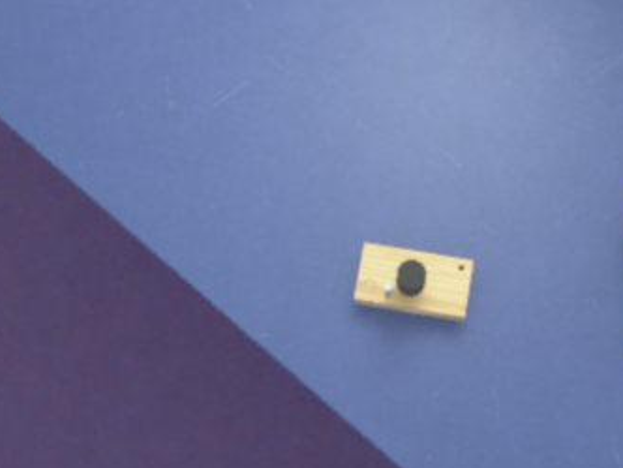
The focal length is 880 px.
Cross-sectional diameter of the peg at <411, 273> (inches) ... 1.4
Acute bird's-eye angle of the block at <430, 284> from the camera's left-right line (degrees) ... 11
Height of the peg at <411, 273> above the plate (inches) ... 1.6
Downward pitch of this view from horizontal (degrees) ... 72
